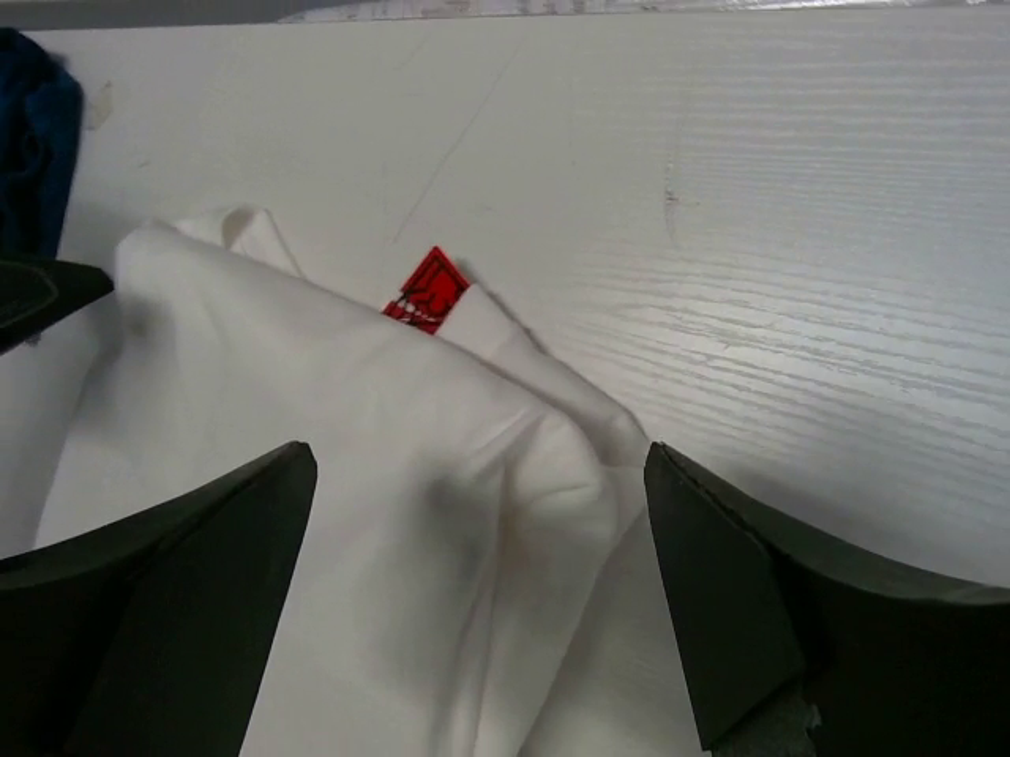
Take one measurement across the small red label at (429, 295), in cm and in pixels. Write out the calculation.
Actual size ≈ 2.2 cm
Edge pixels: (409, 279), (450, 312)
Size in the image = √((450 - 409)² + (312 - 279)²) = 53 px
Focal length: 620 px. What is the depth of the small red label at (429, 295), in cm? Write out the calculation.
Depth = focal length · actual size / size in the image = 620 · 2.2 / 53 = 25.7 cm
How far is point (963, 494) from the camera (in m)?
0.170
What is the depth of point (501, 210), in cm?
24.5
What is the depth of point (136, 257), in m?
0.283
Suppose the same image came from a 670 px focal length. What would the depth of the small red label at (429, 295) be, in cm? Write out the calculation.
Depth = focal length · actual size / size in the image = 670 · 2.2 / 53 = 27.8 cm
